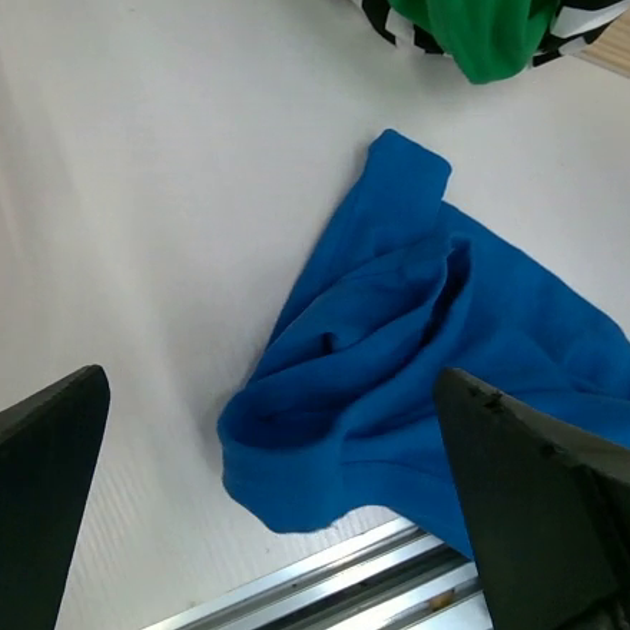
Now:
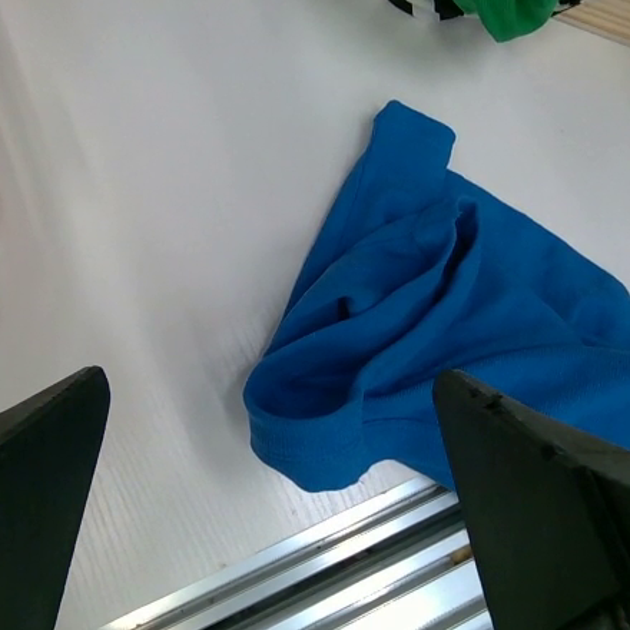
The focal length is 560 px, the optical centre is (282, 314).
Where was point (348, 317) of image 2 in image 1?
[332, 352]
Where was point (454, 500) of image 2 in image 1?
[435, 544]
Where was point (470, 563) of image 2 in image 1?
[454, 607]
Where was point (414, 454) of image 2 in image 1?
[396, 498]
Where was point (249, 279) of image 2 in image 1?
[233, 308]
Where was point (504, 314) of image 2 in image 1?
[494, 354]
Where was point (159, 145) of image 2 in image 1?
[147, 166]
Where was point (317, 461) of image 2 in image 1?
[293, 500]
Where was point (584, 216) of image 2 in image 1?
[582, 254]
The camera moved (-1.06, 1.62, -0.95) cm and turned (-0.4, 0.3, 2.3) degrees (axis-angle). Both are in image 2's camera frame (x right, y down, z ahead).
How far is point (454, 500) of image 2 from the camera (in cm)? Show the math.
Same point in image 1: (435, 544)
Lens distortion: small
Without the rotation = (435, 544) rotated by (0.4, -0.3, -2.3) degrees = (440, 533)
Parallax in y = 533 − 500 = 33 px
Pixels from centre = 533 − 314 = 219 px
Depth = (focal length × move down − pixels from centre × move ahead) ÷ parallax = (560 × 1.62 − 219 × (-0.95)) ÷ 33 = (907.2 − (-208.05)) ÷ 33 = 1115.25 ÷ 33 = 33.8 cm
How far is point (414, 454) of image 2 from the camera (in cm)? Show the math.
Same point in image 1: (396, 498)
Lens distortion: small
Without the rotation = (396, 498) rotated by (0.4, -0.3, -2.3) degrees = (400, 489)
Parallax in y = 489 − 454 = 35 px
Pixels from centre = 489 − 314 = 175 px
Depth = (focal length × move down − pixels from centre × move ahead) ÷ parallax = (560 × 1.62 − 175 × (-0.95)) ÷ 35 = (907.2 − (-166.25)) ÷ 35 = 1073.45 ÷ 35 = 30.7 cm
